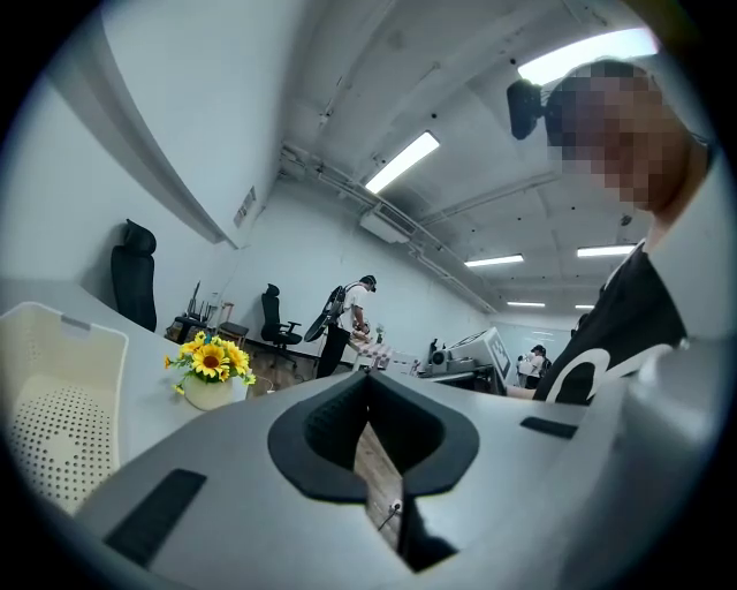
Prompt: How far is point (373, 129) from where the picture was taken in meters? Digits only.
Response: 1.68

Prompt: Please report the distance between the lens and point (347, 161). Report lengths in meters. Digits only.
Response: 2.32

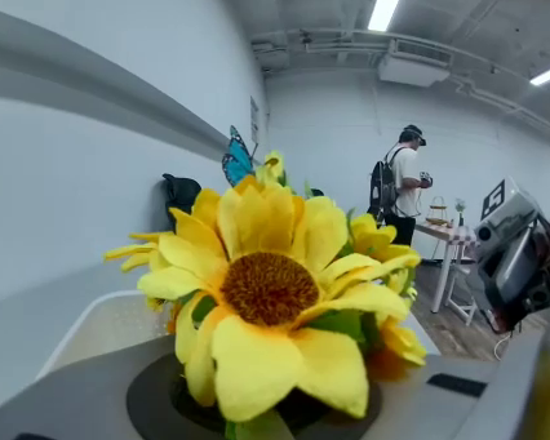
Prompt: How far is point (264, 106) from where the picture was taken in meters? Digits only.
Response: 2.63

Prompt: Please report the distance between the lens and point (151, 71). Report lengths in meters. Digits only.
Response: 0.60

